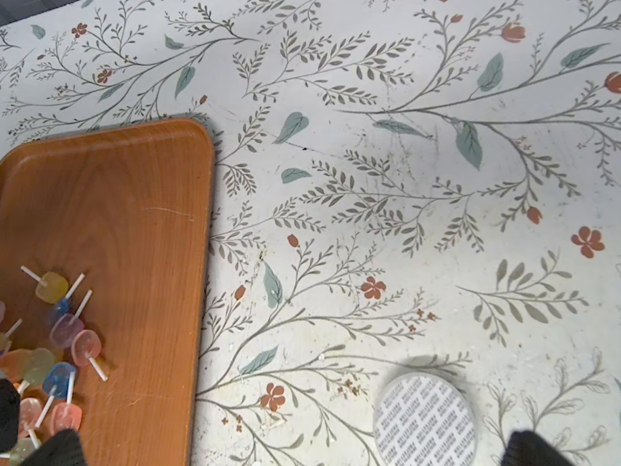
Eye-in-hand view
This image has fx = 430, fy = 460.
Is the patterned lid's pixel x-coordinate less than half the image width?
no
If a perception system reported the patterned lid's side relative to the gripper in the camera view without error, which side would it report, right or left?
right
